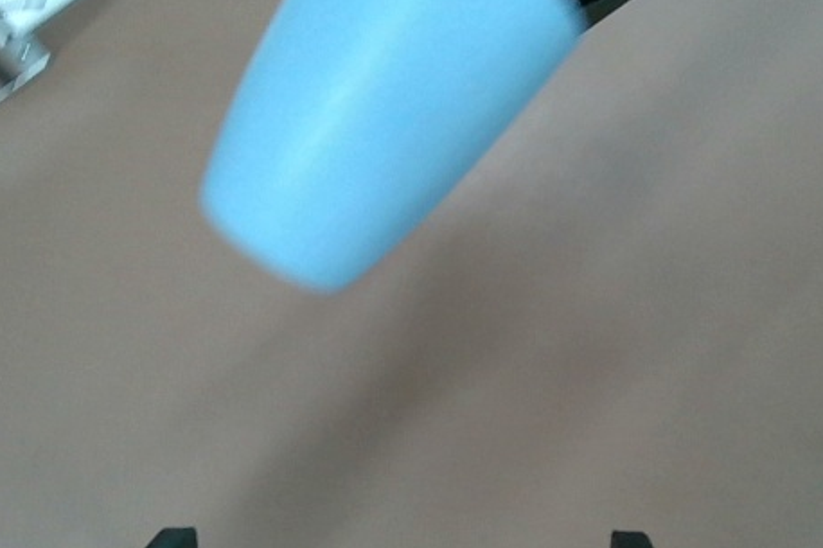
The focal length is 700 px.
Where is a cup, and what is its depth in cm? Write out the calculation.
Position in the image: (380, 76)
Edge pixels: (273, 18), (481, 156)
Size in the image = √((481 − 273)² + (156 − 18)²) = 250 px
Real size ≈ 11.4 cm
Depth = focal length × real size / size in the image = 700 × 11.4 / 250 = 31.9 cm
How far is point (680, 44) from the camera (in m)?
0.73
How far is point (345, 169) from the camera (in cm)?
31.2
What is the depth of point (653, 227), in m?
0.69
